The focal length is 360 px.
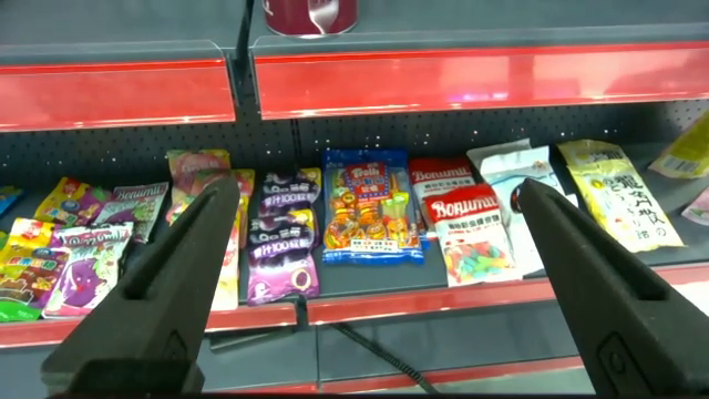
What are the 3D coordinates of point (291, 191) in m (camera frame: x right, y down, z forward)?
(-0.118, -0.025, 0.664)

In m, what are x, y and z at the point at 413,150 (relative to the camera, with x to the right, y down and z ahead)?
(0.115, -0.110, 0.730)

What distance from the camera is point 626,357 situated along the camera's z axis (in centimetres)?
7.7

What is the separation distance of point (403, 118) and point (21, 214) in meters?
0.73

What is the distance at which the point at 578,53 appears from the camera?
0.811 ft

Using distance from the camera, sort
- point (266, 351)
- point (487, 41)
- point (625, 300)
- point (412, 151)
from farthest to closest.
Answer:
point (266, 351) > point (412, 151) > point (487, 41) > point (625, 300)

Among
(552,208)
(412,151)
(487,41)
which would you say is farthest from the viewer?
(412,151)

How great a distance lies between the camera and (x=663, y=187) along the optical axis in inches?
28.45

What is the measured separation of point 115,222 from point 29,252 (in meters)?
0.17

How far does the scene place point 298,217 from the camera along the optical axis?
0.63 m

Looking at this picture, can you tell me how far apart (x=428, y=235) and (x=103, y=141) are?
615 millimetres

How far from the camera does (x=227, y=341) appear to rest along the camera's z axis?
2.892 feet

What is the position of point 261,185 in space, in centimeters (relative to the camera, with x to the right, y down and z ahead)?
(-17.9, -3.7, 68.5)

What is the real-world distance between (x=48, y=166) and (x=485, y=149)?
851mm

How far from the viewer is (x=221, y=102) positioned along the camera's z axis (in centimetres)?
24.2

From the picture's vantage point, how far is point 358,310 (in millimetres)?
580

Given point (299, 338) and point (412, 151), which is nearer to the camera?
point (412, 151)

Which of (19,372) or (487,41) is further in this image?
(19,372)

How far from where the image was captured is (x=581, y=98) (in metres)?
0.26

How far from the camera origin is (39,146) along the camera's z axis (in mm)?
656

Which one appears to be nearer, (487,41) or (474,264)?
(487,41)

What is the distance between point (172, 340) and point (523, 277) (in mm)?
621

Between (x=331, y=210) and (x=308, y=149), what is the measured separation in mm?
154
